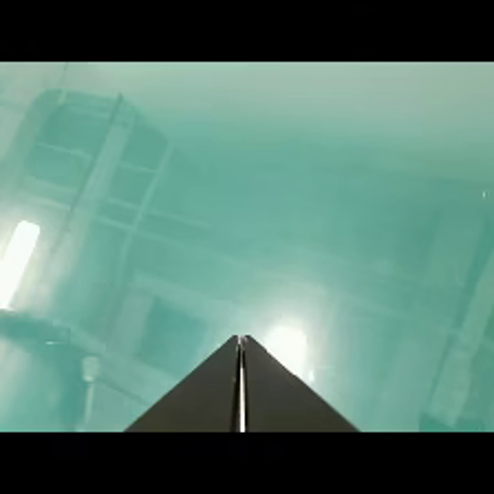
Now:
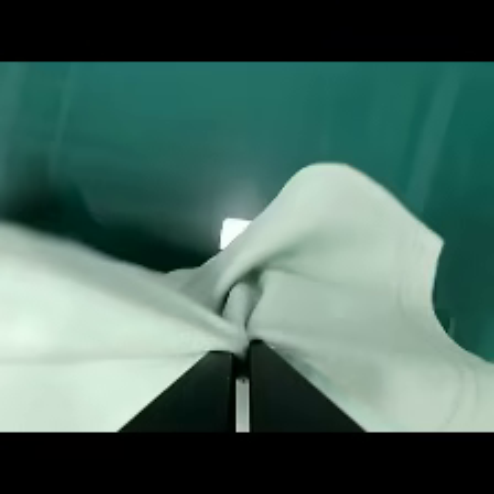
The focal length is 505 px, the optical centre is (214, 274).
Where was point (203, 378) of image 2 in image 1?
on the gripper
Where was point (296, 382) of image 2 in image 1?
on the gripper
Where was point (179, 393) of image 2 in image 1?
on the gripper
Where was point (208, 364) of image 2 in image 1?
on the gripper
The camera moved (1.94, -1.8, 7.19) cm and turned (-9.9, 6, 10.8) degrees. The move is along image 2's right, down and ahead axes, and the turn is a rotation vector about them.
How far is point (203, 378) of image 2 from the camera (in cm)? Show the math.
In image 1: it moves with the camera, so can't triangulate
Depth by eye ~ 13.1 cm
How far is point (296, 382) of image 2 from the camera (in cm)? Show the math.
In image 1: it moves with the camera, so can't triangulate
Depth by eye ~ 12.7 cm
